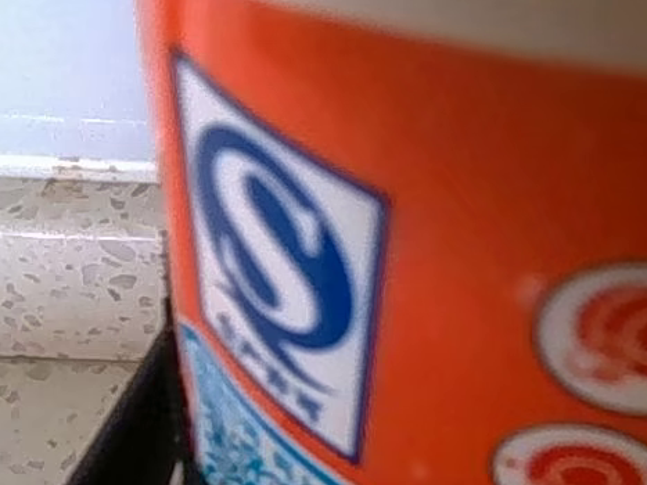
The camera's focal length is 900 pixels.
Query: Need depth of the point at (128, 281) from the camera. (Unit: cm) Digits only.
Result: 17.5
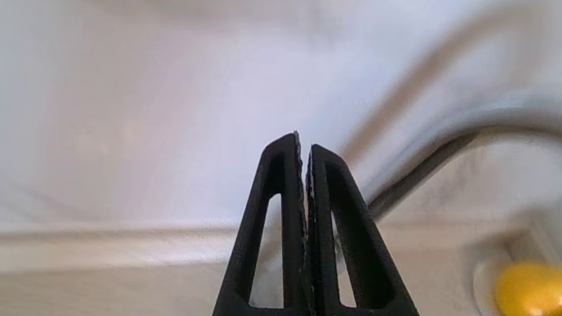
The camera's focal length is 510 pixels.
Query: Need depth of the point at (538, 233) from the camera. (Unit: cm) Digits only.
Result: 65.8
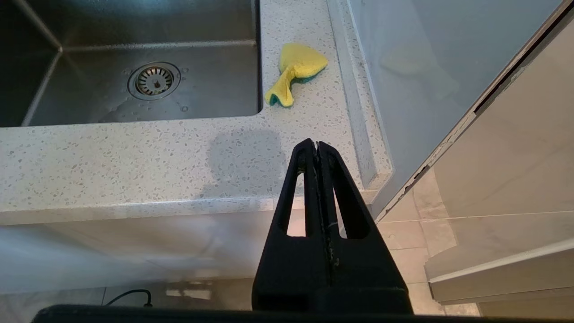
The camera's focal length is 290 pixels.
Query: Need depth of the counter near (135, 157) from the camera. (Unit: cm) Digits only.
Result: 31.5
